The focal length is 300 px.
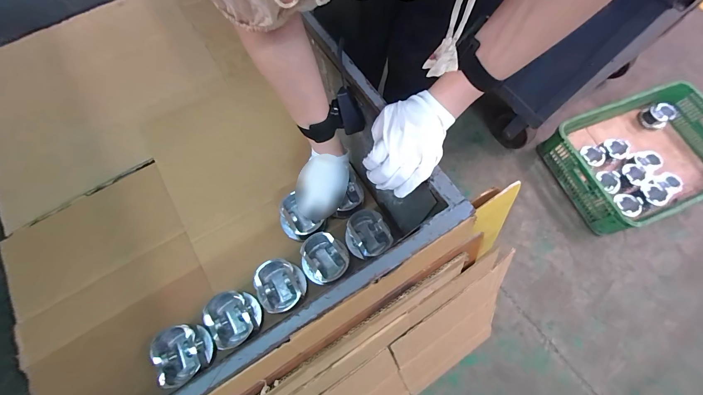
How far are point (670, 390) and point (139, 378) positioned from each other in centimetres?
141.2

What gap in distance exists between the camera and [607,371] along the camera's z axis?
91.2 cm

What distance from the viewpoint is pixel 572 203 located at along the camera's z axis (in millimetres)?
1108

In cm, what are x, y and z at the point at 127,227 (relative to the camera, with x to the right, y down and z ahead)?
(-47.7, 6.5, 63.5)

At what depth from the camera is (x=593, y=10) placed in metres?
0.28

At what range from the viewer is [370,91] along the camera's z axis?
1.475 ft

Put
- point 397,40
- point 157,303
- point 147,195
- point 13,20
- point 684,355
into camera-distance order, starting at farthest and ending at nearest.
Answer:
point 684,355 > point 13,20 > point 147,195 > point 157,303 > point 397,40

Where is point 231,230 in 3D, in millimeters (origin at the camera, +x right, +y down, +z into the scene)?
(-249, 69, 621)

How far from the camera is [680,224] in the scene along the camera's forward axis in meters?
1.11

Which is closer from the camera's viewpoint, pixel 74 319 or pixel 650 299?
pixel 74 319

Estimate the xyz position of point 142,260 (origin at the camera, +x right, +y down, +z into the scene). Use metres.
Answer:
(-0.427, 0.128, 0.610)

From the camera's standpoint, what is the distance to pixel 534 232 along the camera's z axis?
1071 millimetres

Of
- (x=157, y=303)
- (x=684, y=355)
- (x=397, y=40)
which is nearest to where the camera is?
(x=397, y=40)

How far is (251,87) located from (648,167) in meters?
1.40

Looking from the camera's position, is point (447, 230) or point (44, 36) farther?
point (44, 36)

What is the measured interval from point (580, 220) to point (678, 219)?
0.37 meters

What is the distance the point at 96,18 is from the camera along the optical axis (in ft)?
2.74

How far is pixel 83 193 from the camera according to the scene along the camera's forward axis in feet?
2.15

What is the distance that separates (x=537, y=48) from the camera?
316 millimetres

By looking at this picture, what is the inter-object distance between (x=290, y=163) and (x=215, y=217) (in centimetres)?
19.7

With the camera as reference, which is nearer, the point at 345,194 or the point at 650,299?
the point at 345,194

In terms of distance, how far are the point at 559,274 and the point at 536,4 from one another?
1.02m

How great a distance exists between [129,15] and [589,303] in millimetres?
1667
